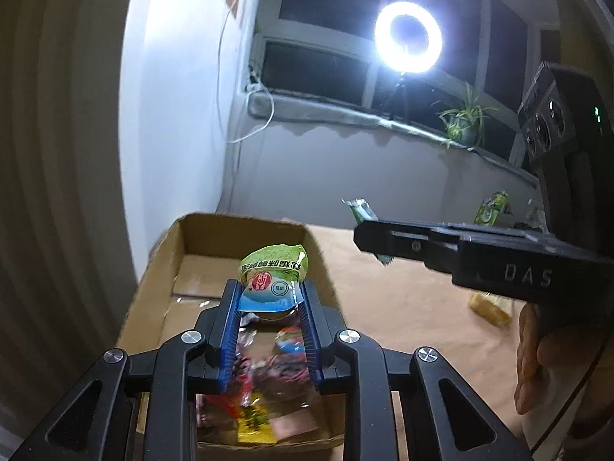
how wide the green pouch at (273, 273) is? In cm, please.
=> 2.8 centimetres.
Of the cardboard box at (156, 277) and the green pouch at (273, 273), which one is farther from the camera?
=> The cardboard box.
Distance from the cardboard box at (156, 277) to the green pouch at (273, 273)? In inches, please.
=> 6.3 inches.
